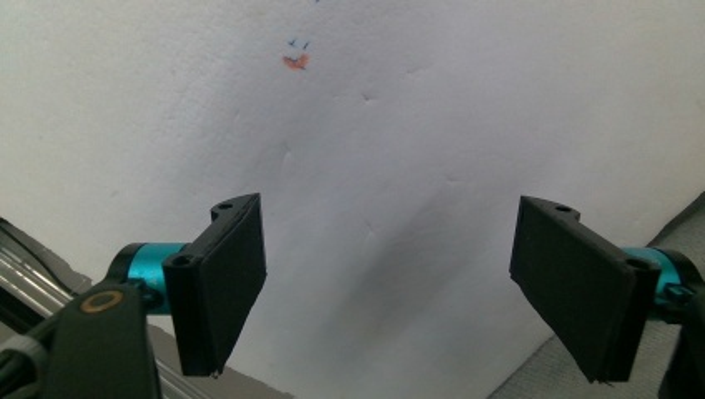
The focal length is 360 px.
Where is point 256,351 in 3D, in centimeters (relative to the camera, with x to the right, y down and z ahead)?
(-4.4, 6.9, 16.4)

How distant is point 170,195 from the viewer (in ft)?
0.50

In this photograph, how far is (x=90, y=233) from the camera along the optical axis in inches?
6.30

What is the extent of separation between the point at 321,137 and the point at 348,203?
0.03 metres

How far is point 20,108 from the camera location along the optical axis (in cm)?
15.1

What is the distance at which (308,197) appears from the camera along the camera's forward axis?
5.73 inches

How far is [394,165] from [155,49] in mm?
104

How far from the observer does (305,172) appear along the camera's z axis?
0.471ft

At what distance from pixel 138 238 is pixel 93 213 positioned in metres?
0.02

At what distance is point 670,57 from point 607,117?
0.085 ft

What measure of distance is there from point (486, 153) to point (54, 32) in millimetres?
176

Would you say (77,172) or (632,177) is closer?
(632,177)

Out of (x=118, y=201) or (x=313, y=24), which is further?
(x=118, y=201)

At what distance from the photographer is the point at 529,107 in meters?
0.13

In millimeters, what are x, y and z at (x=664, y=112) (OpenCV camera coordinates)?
(108, -30, 124)

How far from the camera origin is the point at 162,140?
0.483 feet

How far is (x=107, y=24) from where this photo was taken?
0.457ft

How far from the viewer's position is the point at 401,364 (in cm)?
15.7

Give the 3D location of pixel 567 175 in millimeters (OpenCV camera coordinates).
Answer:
(79, -9, 133)

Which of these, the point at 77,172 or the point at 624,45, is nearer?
the point at 624,45

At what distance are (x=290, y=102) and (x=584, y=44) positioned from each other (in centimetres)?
10.6
